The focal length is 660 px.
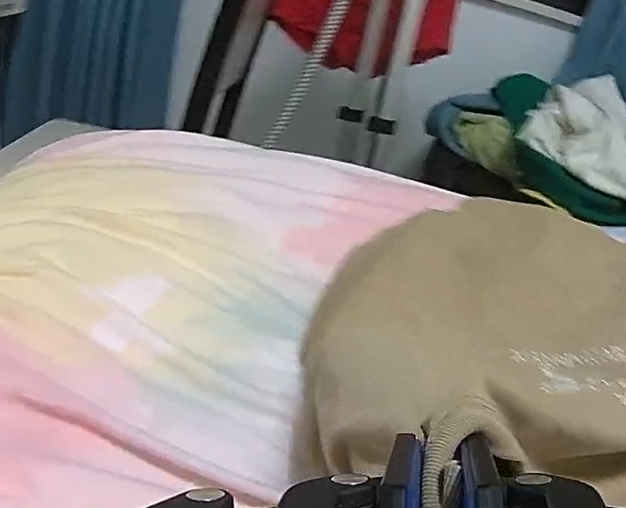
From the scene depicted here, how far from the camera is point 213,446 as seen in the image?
296 mm

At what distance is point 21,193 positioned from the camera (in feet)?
1.618

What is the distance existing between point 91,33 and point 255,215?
1.395 metres

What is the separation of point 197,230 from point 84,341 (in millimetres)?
148

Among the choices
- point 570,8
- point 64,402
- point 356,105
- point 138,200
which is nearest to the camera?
point 64,402

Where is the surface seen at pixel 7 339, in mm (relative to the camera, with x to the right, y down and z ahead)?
(-170, 44, 332)

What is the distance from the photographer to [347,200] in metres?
0.580

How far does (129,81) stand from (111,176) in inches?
50.93

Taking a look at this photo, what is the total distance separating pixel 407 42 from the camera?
1.131 metres

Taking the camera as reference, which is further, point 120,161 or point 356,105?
point 356,105

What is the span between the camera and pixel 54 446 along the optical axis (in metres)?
0.271

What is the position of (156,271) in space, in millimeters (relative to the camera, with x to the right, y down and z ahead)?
(-102, 11, 419)

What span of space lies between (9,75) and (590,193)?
5.119ft

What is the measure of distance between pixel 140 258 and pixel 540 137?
1056 mm

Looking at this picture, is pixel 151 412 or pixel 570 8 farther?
pixel 570 8

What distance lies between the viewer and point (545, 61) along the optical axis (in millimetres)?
1642

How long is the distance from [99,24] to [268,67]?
0.494 m

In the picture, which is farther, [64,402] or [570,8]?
[570,8]

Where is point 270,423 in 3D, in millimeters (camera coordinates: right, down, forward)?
(-23, 84, 319)

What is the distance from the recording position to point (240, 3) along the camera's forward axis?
3.065ft

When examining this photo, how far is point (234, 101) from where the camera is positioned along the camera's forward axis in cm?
132.9

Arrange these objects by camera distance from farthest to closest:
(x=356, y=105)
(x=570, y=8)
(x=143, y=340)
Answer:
(x=570, y=8) → (x=356, y=105) → (x=143, y=340)

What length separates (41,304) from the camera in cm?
36.6
